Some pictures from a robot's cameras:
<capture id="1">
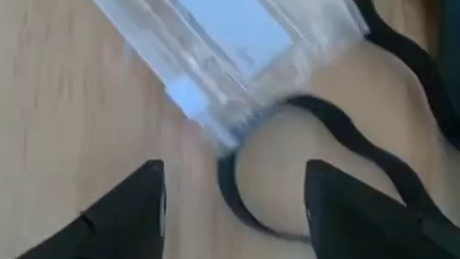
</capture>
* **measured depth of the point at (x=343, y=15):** 7.4 inches
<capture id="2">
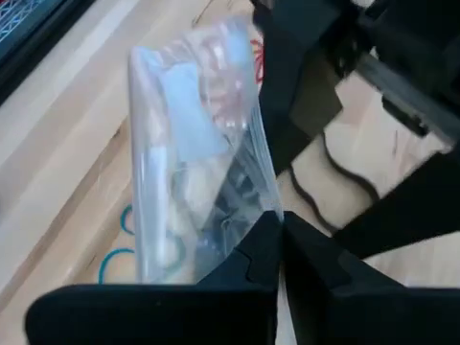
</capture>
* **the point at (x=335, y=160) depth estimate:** 11.0 inches
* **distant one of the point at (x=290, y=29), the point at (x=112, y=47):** The point at (x=112, y=47)
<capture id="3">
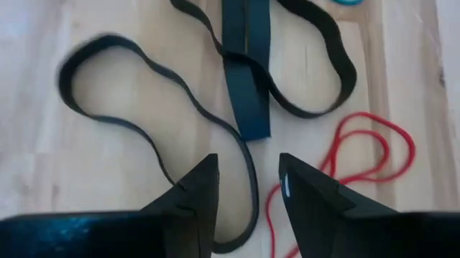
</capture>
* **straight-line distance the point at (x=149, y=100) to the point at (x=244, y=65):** 2.6 inches
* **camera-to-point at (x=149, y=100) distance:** 6.0 inches
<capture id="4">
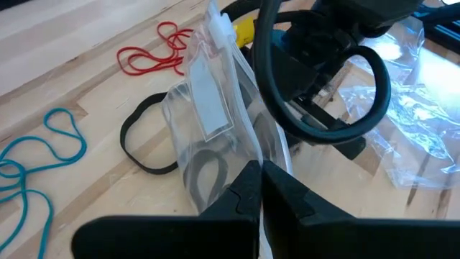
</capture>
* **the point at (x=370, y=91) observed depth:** 13.9 inches
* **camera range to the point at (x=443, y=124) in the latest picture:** 13.3 inches
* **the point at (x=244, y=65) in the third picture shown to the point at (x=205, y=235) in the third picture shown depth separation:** 2.6 inches
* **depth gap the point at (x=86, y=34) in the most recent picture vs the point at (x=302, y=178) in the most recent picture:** 2.6 inches
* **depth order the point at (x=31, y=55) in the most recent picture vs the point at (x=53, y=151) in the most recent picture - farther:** The point at (x=31, y=55) in the most recent picture
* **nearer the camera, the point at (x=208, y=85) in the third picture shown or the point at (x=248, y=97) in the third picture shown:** The point at (x=248, y=97) in the third picture shown
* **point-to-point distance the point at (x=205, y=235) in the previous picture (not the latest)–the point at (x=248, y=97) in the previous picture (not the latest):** 3.2 inches
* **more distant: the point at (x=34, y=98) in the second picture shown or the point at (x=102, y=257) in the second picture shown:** The point at (x=34, y=98) in the second picture shown
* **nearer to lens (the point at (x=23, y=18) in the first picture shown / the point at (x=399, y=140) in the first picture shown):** The point at (x=23, y=18) in the first picture shown
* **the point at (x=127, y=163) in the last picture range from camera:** 9.7 inches
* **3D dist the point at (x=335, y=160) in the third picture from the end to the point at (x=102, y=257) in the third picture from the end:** 8.8 inches
